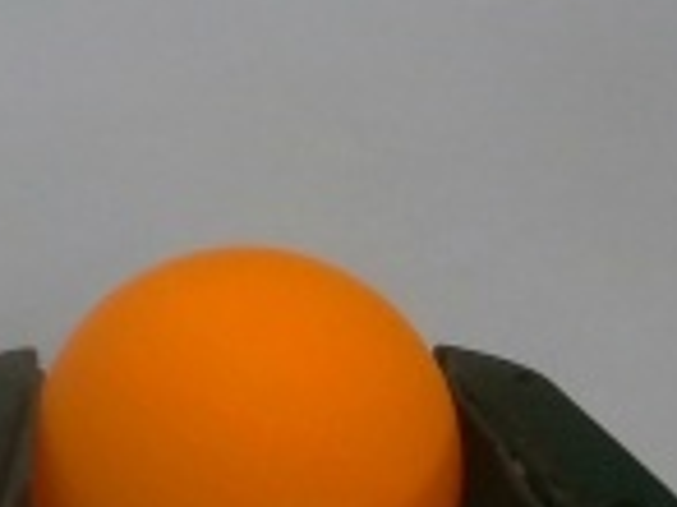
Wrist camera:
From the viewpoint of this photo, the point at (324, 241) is 28.4cm away.
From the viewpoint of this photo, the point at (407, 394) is 7.6cm away.
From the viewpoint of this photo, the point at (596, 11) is 40.4cm away.
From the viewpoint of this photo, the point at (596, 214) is 32.7cm away.
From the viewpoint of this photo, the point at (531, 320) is 28.9cm away.
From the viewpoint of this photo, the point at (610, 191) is 33.6cm away.
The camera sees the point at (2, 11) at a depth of 30.5cm.
